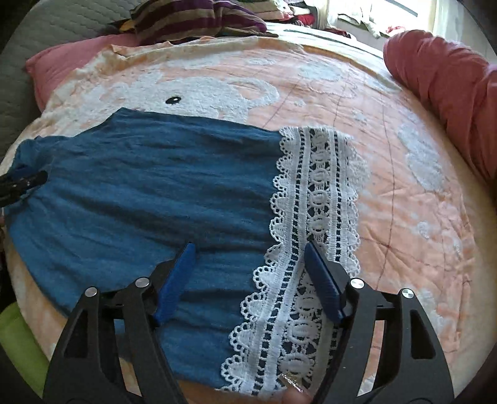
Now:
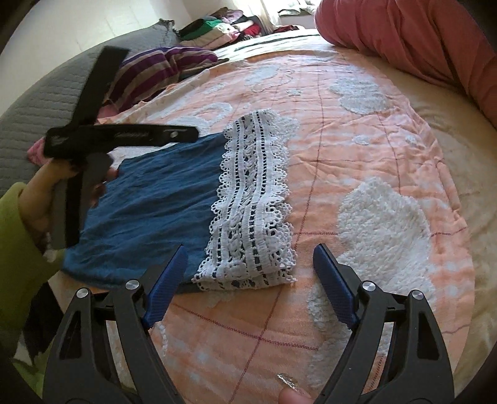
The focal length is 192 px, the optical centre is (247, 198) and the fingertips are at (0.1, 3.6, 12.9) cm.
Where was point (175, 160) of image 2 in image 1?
[194, 145]
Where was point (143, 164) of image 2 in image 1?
[144, 128]
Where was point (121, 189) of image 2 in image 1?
[105, 155]
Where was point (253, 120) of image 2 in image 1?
[330, 147]
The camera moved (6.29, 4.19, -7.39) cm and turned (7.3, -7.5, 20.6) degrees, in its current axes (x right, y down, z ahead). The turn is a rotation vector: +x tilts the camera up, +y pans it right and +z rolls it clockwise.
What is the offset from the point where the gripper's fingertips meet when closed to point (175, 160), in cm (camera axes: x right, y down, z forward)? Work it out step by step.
Same point in image 1: (194, 145)
Lens distortion: too large to triangulate
Depth ≈ 25.2 cm
Right of the camera ≈ -10.1 cm
Down from the camera ≈ -5.4 cm
From the fingertips = (right, down, depth) − fingertips = (-10.1, -5.4, 25.2) − (0.1, 3.6, 12.9) = (-10.2, -9.0, 12.3) cm
Between the fingers? no
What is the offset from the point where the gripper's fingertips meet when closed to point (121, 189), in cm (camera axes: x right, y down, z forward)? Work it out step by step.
Same point in image 1: (105, 155)
Lens distortion: too large to triangulate
Depth ≈ 24.7 cm
Right of the camera ≈ -19.3 cm
Down from the camera ≈ -1.4 cm
From the fingertips = (right, down, depth) − fingertips = (-19.3, -1.4, 24.7) − (0.1, 3.6, 12.9) = (-19.4, -5.0, 11.8) cm
Between the fingers? no
